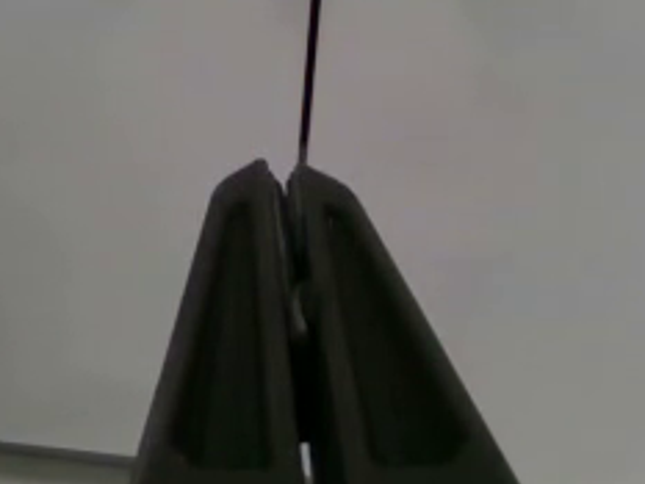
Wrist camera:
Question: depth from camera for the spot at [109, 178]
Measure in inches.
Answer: 18.5

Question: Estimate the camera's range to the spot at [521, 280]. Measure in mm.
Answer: 521

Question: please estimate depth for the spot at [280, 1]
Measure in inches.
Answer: 15.0

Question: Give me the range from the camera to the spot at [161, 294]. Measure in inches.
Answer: 21.6

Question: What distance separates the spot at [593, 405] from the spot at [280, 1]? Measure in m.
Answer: 0.376

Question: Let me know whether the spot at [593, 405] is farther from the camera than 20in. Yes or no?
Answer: yes

